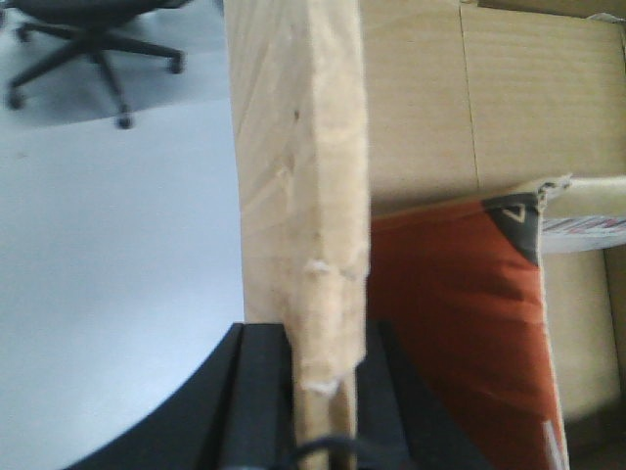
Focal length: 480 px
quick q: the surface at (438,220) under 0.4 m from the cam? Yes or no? yes
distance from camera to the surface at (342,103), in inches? 3 in from the camera.
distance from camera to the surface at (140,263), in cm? It's roughly 105 cm from the lens.
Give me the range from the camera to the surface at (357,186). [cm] About 9 cm from the camera.
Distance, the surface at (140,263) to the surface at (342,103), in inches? I get 41 in.
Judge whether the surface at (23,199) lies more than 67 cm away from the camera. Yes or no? yes
